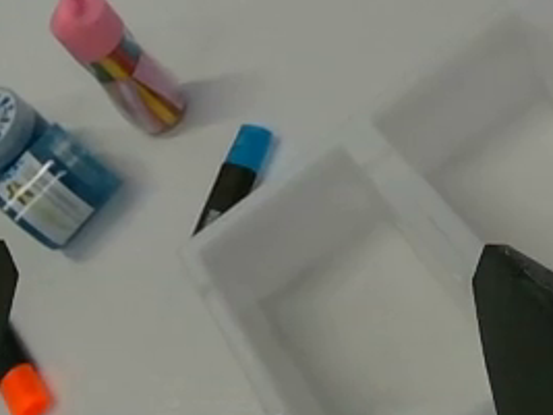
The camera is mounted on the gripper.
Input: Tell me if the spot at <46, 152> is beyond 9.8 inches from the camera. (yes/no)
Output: yes
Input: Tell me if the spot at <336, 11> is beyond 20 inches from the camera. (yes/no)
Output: yes
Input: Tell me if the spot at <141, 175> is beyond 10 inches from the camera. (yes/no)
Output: yes
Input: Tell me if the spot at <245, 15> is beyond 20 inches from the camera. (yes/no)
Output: yes
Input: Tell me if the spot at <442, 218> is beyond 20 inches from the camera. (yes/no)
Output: no
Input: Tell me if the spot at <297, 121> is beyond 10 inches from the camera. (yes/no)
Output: yes
